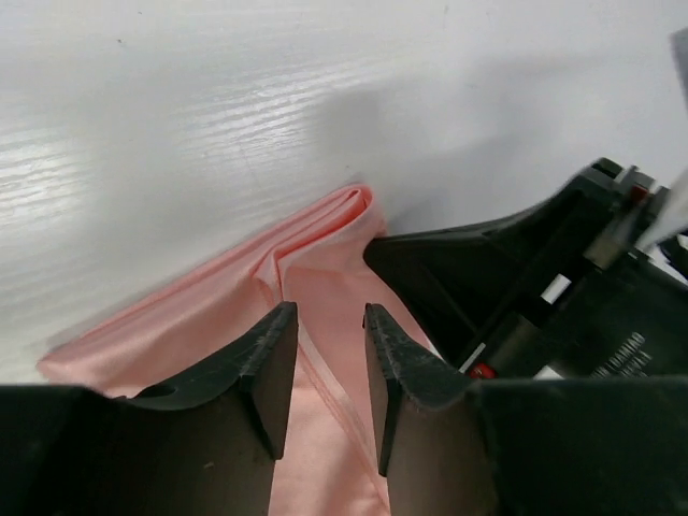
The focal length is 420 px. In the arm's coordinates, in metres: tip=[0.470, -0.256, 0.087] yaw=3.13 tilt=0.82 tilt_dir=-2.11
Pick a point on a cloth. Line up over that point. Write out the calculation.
Cloth: at (306, 262)
Going straight down, the gripper lands at: (269, 271)
Error right in the image ≈ 0.021 m
Error up in the image ≈ 0.002 m
Image right, in the arm's axes = (cos(yaw), sin(yaw)) = (cos(3.13), sin(3.13)) = (-1.000, 0.012)
Image up, in the arm's axes = (-sin(yaw), cos(yaw)) = (-0.012, -1.000)
Move = error right × image right + error up × image up = 0.021 × (-1.000, 0.012) + 0.002 × (-0.012, -1.000) = (-0.021, -0.002) m
Target = tip + move = (0.470, -0.256) + (-0.021, -0.002) = (0.449, -0.258) m
Distance to move = √((-0.021)² + (-0.002)²) = 0.021 m
Lined up before moving (within 0.02 m)? 0.021 ≥ 0.02, so no
